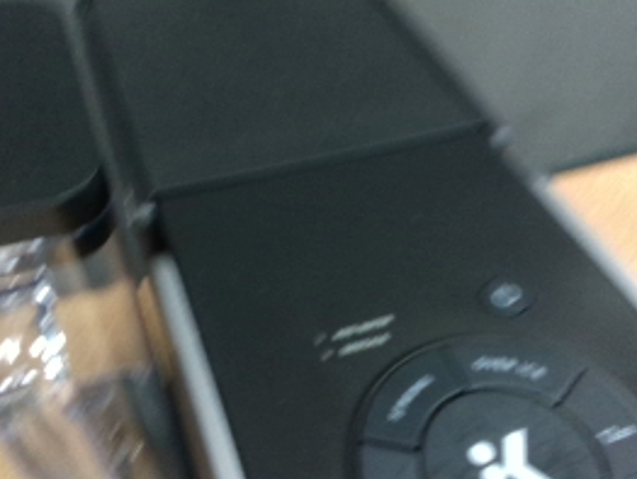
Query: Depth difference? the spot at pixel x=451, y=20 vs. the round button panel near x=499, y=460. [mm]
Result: That's about 390 millimetres.
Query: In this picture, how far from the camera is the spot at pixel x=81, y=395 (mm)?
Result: Approximately 237 millimetres.
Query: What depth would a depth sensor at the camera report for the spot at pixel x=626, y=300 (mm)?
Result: The depth is 192 millimetres.
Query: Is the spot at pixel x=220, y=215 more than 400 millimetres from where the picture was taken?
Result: no
